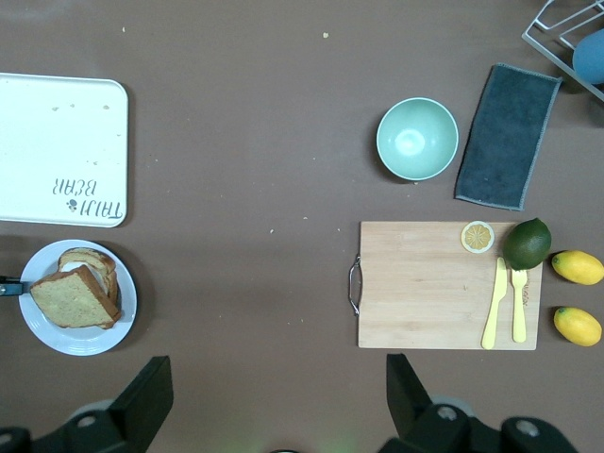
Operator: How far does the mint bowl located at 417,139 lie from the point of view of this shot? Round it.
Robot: 0.63 m
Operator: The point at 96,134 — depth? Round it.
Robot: 0.66 m
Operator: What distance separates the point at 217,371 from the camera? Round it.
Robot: 0.71 m
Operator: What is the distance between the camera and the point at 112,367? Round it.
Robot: 0.72 m
